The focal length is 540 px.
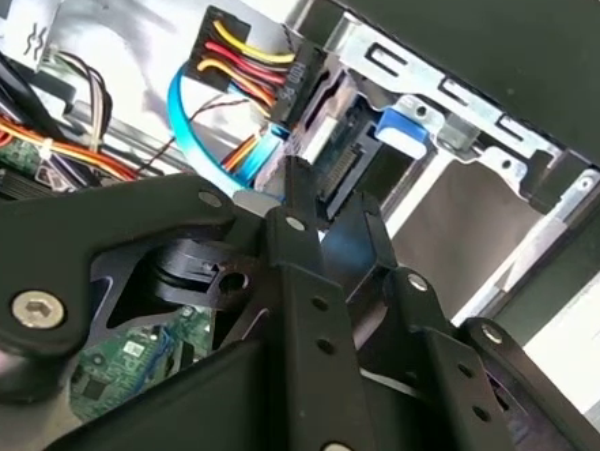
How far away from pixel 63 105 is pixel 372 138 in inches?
8.45

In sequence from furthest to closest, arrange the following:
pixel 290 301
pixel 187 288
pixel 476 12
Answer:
pixel 476 12 → pixel 187 288 → pixel 290 301

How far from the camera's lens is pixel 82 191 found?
94 mm

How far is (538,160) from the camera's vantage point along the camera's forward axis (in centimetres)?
17.8

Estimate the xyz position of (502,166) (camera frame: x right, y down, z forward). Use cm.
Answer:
(6.8, -2.0, 18.3)

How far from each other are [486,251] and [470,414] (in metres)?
0.146

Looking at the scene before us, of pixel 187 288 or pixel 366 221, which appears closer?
pixel 187 288

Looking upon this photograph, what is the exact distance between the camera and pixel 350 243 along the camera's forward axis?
14.7cm

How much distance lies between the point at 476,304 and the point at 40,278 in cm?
16.3

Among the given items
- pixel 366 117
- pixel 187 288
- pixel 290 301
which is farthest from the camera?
pixel 366 117

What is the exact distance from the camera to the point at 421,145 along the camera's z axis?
6.79 inches

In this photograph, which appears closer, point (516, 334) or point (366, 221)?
point (366, 221)

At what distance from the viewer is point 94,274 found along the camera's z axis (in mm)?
85

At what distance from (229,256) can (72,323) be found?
0.048 metres

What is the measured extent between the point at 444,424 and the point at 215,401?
3.5 centimetres

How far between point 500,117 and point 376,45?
0.044 m

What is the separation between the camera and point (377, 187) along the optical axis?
19.2cm

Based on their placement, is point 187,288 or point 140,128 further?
point 140,128

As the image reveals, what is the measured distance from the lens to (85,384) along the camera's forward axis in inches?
16.24

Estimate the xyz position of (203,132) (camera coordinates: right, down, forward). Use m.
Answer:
(-0.061, -0.058, 0.339)

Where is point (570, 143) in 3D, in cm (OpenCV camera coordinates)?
(8.1, -2.4, 16.3)

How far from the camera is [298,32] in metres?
0.151

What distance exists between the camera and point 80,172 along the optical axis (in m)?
0.262
